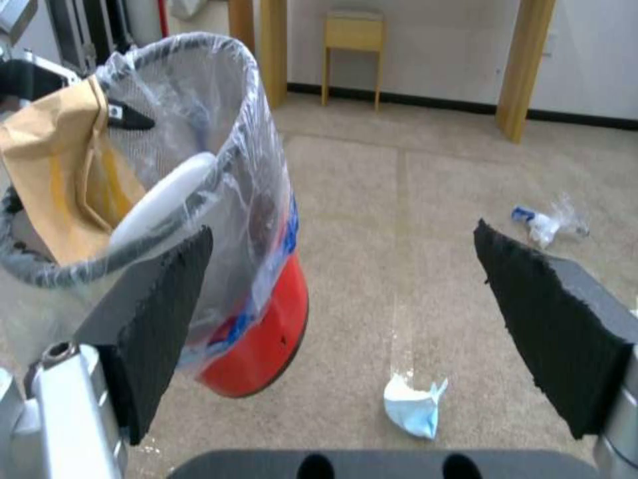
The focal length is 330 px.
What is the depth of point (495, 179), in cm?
129.1
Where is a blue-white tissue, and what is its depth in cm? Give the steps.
Position in the image: (413, 410)
Edges: (383, 396), (438, 409)
Span in the image = sqrt((438 - 383)^2 + (409 - 396)^2) = 57 px
Physical span ≈ 9.0 cm
Distance = focal length * physical span / span in the image = 330 * 9.0 / 57 = 52.1 cm
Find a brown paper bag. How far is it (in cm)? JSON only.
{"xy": [76, 187], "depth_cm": 27.4}
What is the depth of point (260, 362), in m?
0.32
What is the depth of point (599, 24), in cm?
176.3
